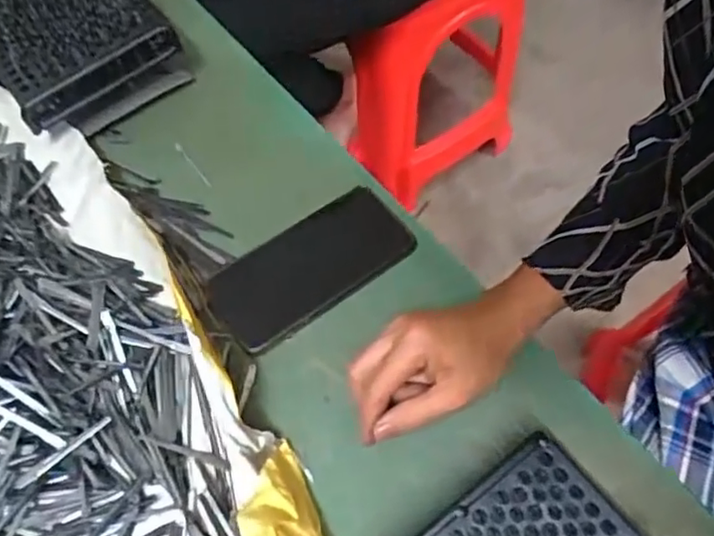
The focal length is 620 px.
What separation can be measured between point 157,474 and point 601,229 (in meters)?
0.346

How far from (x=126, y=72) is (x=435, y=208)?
2.609 ft

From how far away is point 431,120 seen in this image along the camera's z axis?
1.581 metres

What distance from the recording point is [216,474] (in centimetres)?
41.3

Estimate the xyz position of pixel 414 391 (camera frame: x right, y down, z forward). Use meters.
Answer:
(0.040, 0.086, 0.430)

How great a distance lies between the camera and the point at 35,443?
40.3 centimetres

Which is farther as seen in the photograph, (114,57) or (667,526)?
(114,57)

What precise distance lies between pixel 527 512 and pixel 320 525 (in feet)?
0.435

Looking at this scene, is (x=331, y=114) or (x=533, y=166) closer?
(x=331, y=114)

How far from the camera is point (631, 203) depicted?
1.402ft

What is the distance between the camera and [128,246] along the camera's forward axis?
49.9 centimetres

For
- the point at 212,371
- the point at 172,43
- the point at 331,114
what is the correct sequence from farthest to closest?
1. the point at 331,114
2. the point at 172,43
3. the point at 212,371

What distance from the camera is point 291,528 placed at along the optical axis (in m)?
0.360

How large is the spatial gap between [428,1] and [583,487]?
751 mm

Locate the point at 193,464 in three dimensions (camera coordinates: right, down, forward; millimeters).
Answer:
(-110, 132, 412)

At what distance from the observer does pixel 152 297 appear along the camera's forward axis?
485mm

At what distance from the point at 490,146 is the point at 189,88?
853 millimetres

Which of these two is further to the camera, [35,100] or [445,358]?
[35,100]

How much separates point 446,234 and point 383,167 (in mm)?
196

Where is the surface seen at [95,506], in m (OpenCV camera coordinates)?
(-0.170, 0.155, 0.399)

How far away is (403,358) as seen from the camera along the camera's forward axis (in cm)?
39.8

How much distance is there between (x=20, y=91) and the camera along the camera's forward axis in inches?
20.31

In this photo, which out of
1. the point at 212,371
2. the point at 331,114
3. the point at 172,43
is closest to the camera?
the point at 212,371
